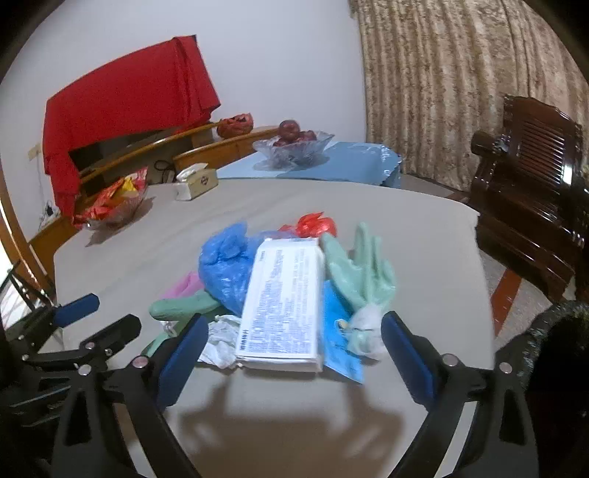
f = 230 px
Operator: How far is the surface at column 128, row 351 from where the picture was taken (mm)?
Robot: 192
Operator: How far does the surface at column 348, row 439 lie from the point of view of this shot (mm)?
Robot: 118
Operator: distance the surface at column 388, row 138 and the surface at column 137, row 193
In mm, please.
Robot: 2337
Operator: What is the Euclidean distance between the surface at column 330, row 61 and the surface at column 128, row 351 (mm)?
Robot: 2473
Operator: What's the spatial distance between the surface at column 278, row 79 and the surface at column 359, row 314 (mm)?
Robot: 1978
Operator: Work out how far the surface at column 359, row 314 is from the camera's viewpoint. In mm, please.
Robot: 177
